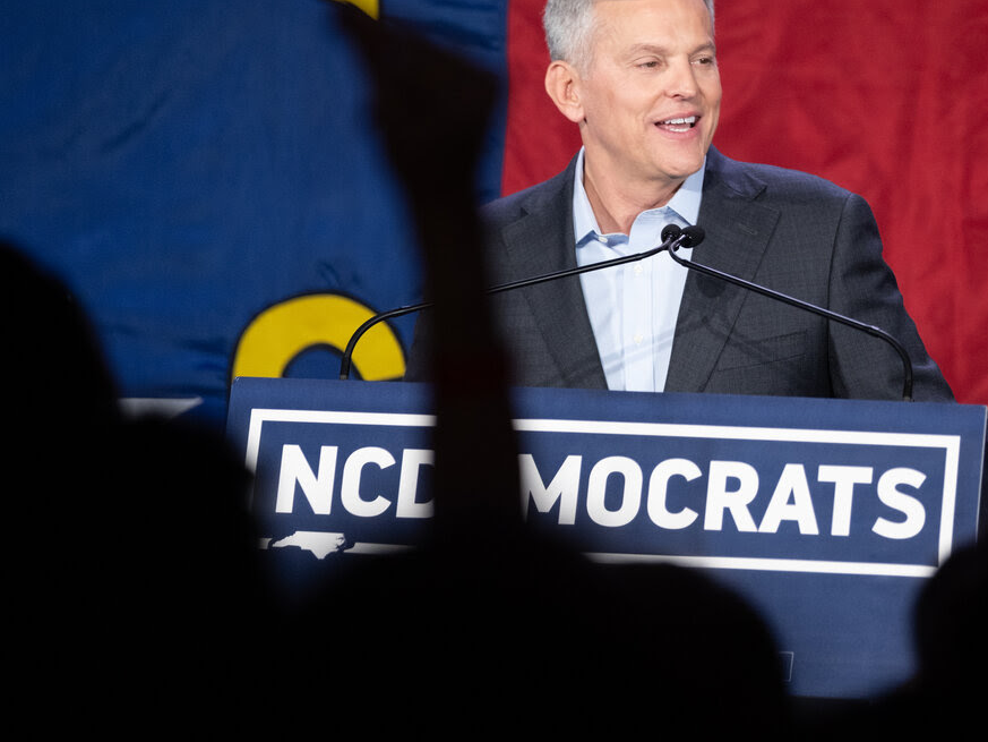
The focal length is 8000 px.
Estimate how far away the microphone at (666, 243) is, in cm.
789.5
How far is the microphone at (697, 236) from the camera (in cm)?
786.2
